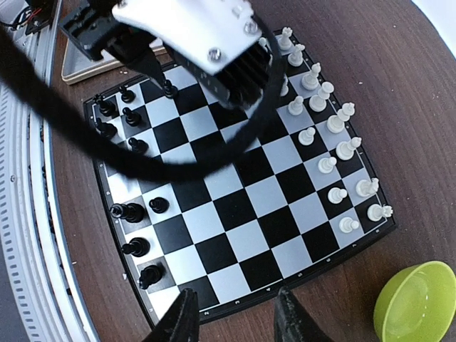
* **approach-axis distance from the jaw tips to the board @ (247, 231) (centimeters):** 12
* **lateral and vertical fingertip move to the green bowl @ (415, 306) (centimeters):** 22 right / 14 down
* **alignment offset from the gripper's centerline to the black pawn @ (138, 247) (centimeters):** 9 left / 6 down
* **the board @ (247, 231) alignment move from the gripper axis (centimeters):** 1 right / 5 down
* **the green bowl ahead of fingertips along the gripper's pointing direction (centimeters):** 5
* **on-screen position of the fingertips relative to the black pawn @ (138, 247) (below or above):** below
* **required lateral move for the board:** right
